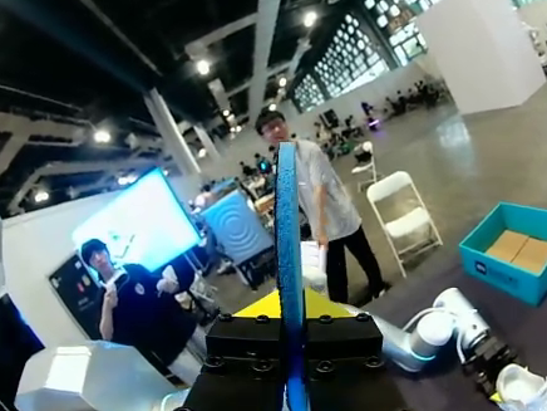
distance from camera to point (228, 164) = 23 ft
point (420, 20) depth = 14 ft
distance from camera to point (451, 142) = 14 ft
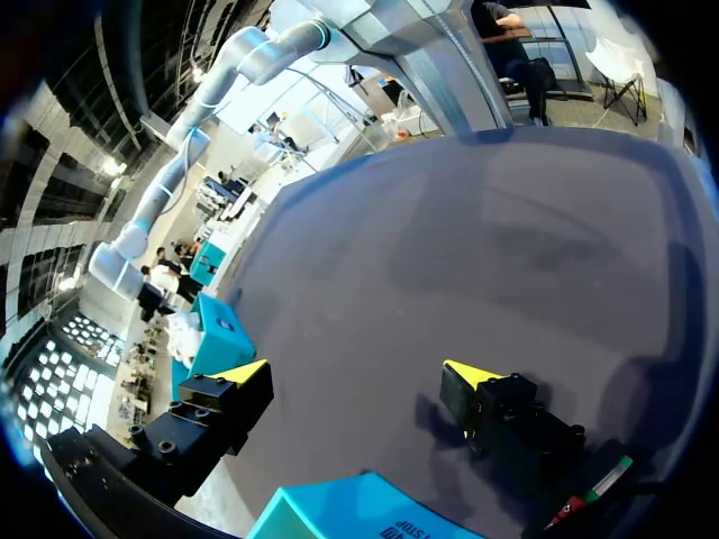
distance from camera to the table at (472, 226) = 1 ft
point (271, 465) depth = 1 ft
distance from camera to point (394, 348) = 1 ft
